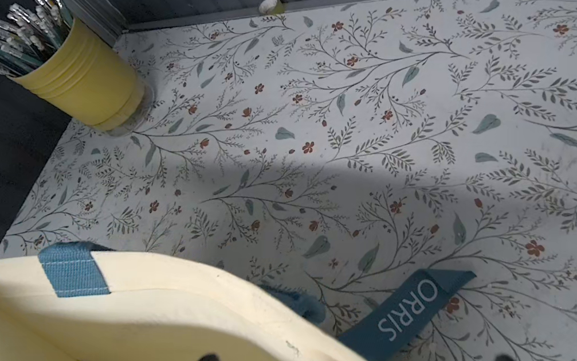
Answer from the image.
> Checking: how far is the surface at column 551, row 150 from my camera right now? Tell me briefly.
Roughly 34.6 cm from the viewpoint.
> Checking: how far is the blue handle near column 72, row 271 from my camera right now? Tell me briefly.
Roughly 23.5 cm from the viewpoint.
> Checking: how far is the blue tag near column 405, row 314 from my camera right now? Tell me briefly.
Roughly 34.9 cm from the viewpoint.
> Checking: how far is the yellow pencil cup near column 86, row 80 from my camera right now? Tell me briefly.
Roughly 58.5 cm from the viewpoint.
